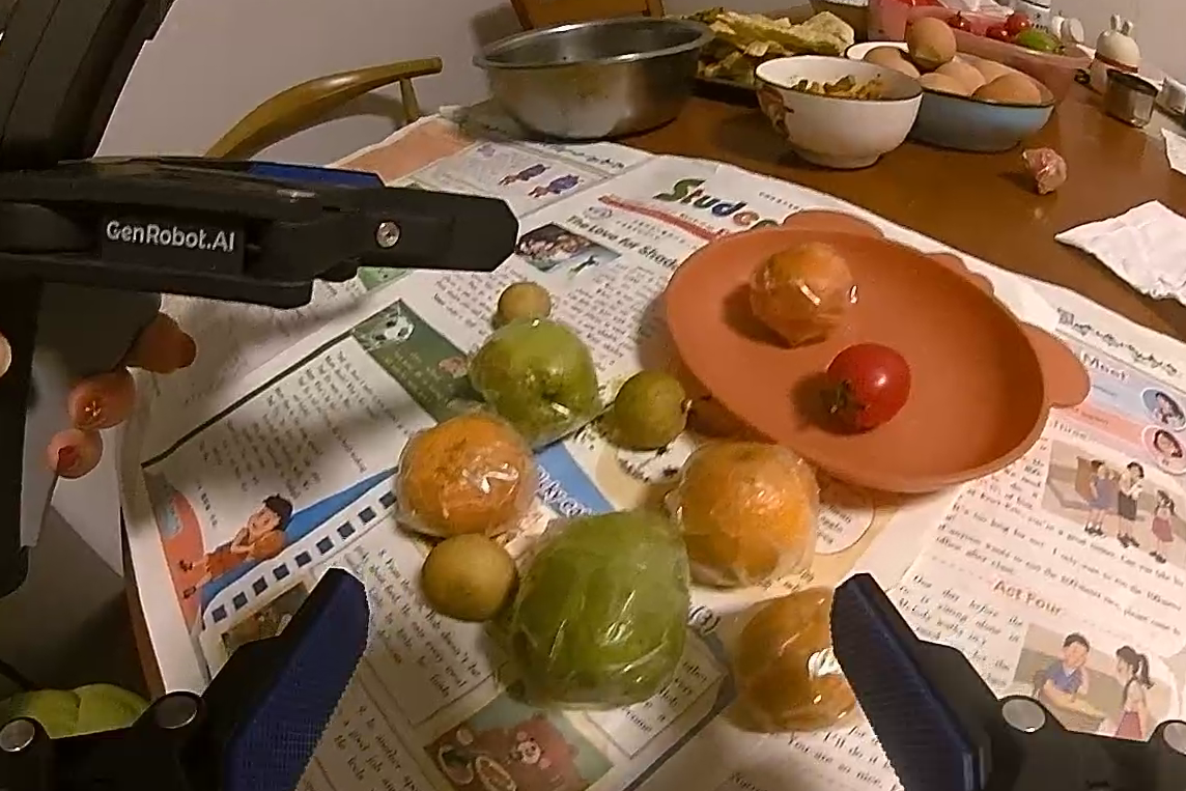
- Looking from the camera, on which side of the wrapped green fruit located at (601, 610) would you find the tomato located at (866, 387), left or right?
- right
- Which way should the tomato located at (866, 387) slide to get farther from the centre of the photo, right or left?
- right
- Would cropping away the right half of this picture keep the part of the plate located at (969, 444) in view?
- no
